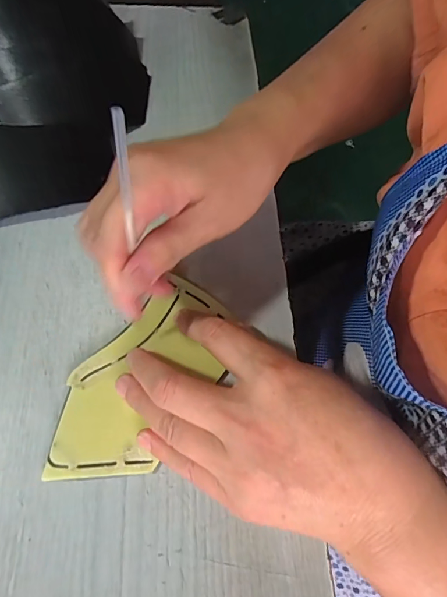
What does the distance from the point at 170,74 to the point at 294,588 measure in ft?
1.31

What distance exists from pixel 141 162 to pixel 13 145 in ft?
0.53

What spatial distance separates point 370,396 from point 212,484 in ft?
0.46

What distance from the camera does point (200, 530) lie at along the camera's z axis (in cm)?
21.2

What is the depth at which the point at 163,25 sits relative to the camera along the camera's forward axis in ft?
1.27

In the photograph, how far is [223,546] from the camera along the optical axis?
210mm

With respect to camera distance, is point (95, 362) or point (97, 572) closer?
point (97, 572)

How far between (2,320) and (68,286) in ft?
0.15

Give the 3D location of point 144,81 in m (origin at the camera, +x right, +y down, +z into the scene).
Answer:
(-0.072, -0.197, 0.349)

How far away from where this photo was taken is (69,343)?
25.0 cm

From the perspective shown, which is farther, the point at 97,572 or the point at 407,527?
the point at 97,572

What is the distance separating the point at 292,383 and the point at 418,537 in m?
0.08

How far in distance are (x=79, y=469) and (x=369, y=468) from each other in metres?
0.15

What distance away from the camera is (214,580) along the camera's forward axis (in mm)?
204

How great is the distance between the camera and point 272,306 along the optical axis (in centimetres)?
26.8

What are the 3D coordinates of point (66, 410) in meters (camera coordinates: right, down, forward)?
(-0.094, 0.067, 0.231)

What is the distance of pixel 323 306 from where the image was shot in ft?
1.34

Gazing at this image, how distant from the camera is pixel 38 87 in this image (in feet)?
1.02

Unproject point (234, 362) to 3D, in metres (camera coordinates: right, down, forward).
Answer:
(0.006, 0.033, 0.202)

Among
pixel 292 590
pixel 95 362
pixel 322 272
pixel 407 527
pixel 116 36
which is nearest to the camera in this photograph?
pixel 407 527

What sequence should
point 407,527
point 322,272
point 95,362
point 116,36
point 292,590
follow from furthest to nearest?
point 322,272
point 116,36
point 95,362
point 292,590
point 407,527

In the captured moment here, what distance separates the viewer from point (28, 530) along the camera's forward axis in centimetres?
20.9

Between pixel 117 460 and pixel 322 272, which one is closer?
pixel 117 460
